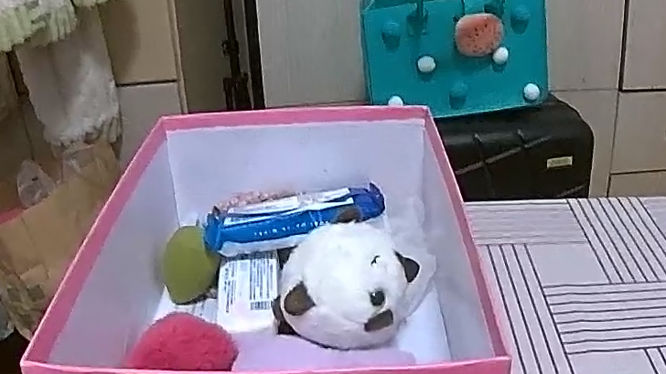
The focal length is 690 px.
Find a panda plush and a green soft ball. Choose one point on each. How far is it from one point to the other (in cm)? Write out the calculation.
Panda plush: pixel (349, 296), depth ≈ 36.3 cm
Green soft ball: pixel (189, 260), depth ≈ 45.5 cm
Offset across the image ≈ 11.4 cm
Depth offset = 45.5 − 36.3 = 9.2 cm
Distance = √(offset across the image² + depth offset²) = √(11.4² + 9.2²) = 14.6 cm
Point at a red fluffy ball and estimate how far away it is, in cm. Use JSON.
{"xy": [185, 347], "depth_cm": 38.0}
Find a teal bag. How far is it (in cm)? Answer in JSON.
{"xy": [455, 45], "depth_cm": 104.0}
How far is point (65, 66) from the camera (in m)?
1.161
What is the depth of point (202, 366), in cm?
37.7
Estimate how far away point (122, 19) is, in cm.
123.8
